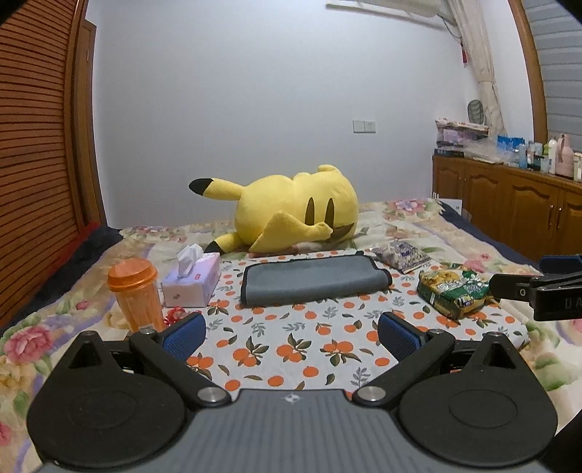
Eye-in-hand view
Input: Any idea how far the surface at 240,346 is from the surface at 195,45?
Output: Straight line: 195.6 cm.
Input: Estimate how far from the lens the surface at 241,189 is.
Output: Maybe 79.2 cm.
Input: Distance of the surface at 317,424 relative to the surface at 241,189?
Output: Close to 79.2 cm.
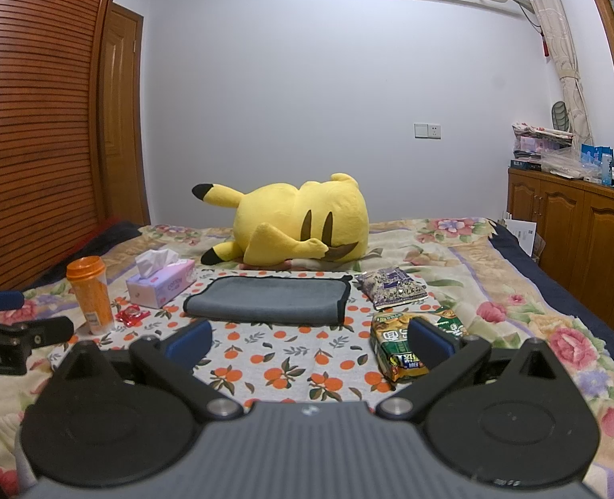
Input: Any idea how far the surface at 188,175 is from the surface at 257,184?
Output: Straight line: 52.2 cm.
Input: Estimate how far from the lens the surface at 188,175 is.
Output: Maybe 191.7 cm.
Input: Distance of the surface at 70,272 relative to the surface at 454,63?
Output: Close to 212.0 cm.
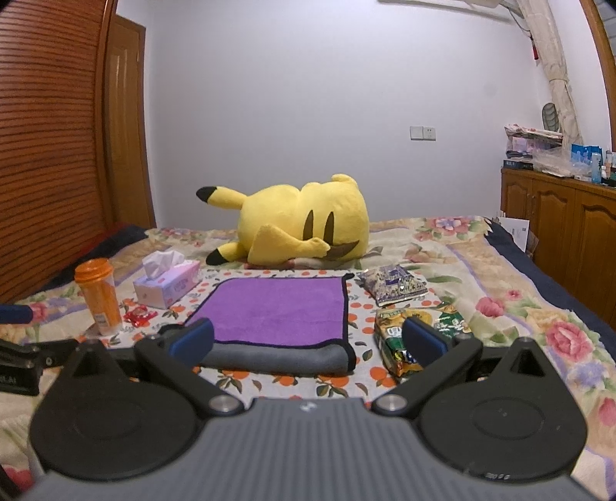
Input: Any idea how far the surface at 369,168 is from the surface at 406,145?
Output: Straight line: 29.1 cm.
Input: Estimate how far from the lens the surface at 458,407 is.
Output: Maybe 4.9 cm.
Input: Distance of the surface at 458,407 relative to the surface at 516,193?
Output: Close to 193.9 cm.
